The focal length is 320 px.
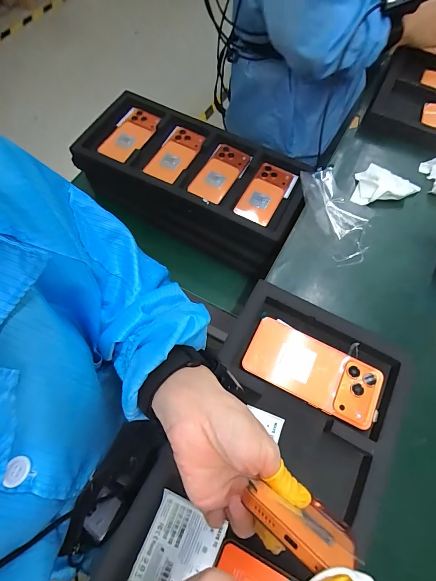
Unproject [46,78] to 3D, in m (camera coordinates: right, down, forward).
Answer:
(-0.887, -1.099, 1.650)

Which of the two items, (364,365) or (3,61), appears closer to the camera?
(364,365)

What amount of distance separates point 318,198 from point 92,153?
1.498 ft

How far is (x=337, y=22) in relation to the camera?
51.9 centimetres

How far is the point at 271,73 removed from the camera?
689 mm

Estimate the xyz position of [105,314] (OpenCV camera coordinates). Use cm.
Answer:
(-11.7, 2.6, 33.3)

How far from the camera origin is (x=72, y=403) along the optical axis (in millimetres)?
258

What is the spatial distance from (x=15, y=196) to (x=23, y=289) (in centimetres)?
6.2

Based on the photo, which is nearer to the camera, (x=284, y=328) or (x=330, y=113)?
(x=284, y=328)

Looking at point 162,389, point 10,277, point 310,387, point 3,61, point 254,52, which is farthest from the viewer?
point 3,61

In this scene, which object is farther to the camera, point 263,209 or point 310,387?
point 263,209

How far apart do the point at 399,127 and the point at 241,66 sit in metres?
0.381

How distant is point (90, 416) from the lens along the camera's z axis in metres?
0.287

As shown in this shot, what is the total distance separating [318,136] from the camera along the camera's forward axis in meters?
0.776

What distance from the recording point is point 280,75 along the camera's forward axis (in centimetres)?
67.7

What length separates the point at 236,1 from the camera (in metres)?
0.669

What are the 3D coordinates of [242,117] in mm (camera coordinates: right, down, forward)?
(69, -478, 881)

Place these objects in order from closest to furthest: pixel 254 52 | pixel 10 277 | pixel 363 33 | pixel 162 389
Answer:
pixel 10 277 → pixel 162 389 → pixel 363 33 → pixel 254 52

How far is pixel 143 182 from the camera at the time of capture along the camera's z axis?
2.110 feet

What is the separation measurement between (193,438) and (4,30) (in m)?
2.057

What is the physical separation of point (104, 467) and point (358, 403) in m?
0.332

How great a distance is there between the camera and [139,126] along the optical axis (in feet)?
2.315

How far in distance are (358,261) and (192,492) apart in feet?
1.270
